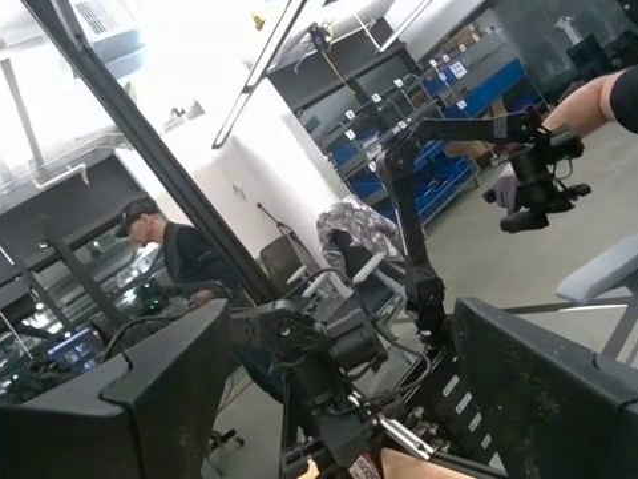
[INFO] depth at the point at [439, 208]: 5.326 meters
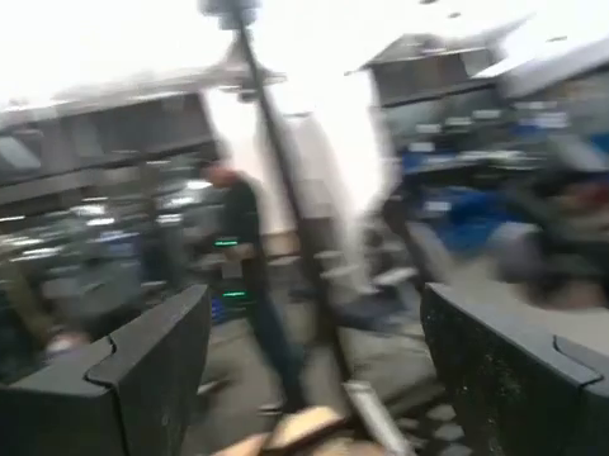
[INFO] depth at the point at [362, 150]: 4.038 meters
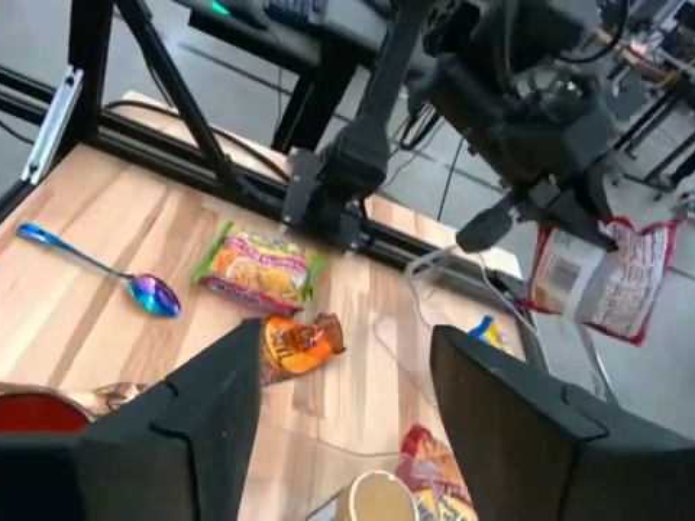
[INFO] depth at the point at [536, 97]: 0.373 meters
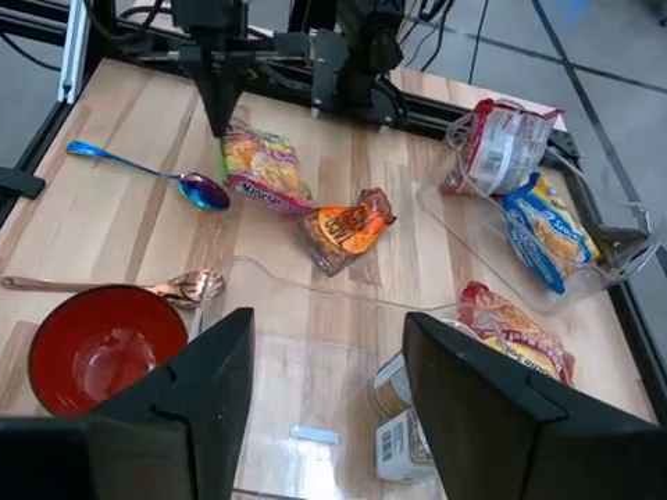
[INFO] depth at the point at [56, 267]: 0.413 meters
